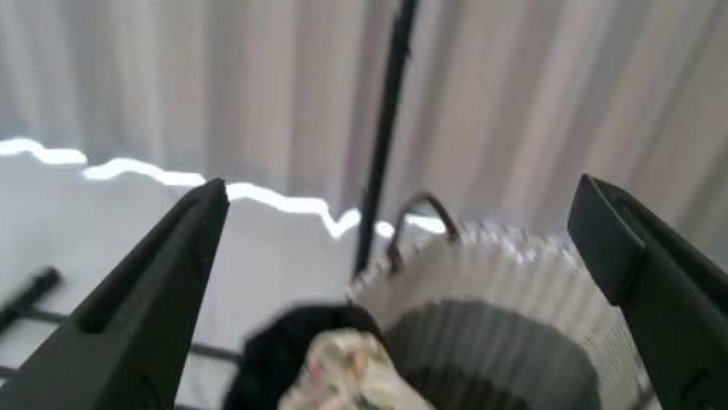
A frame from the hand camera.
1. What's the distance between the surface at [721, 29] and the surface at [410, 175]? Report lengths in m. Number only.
0.82
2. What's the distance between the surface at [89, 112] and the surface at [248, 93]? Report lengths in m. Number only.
0.51
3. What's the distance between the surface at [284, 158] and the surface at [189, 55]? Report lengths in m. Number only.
0.39
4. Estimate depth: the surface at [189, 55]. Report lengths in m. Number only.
1.27
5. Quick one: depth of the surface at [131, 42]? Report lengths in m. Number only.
1.27
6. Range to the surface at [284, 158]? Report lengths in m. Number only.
1.42
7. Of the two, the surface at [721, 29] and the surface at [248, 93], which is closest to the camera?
surface at [721, 29]
